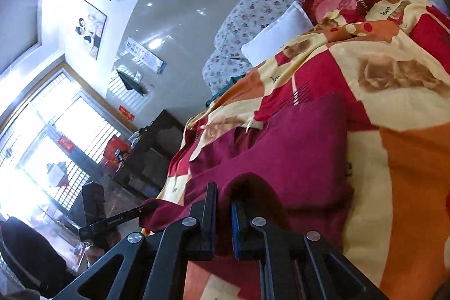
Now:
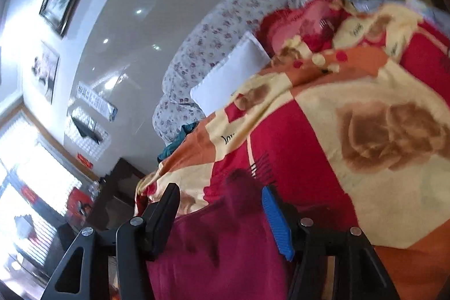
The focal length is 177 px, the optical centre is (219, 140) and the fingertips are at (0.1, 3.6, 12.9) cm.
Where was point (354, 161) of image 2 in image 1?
[366, 87]
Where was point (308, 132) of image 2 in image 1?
[336, 69]
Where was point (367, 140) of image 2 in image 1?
[376, 76]
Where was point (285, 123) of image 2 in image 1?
[321, 64]
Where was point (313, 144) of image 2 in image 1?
[339, 76]
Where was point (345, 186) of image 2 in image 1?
[359, 98]
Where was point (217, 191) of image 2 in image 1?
[265, 113]
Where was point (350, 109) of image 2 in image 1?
[367, 58]
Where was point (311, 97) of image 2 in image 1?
[340, 48]
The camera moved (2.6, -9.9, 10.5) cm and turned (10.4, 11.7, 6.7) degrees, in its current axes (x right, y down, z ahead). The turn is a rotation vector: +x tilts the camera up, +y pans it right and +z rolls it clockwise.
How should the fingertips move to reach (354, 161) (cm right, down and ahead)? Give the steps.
Match in image 1: (366, 87)
Lens distortion: too large to triangulate
Estimated depth ~ 17.3 cm
Right of the camera ~ 16.8 cm
Down from the camera ~ 2.6 cm
Offset = (right, down, depth) - fingertips = (16.8, 2.6, 17.3) - (0.1, 3.6, 12.9) = (16.7, -1.0, 4.4) cm
Between the fingers? no
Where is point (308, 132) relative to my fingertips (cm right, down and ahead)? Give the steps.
Match in image 1: (336, 69)
Lens distortion: too large to triangulate
Estimated depth ~ 24.2 cm
Right of the camera ~ 13.2 cm
Down from the camera ~ -1.1 cm
Offset = (right, down, depth) - fingertips = (13.2, -1.1, 24.2) - (0.1, 3.6, 12.9) = (13.1, -4.7, 11.3) cm
Between the fingers? no
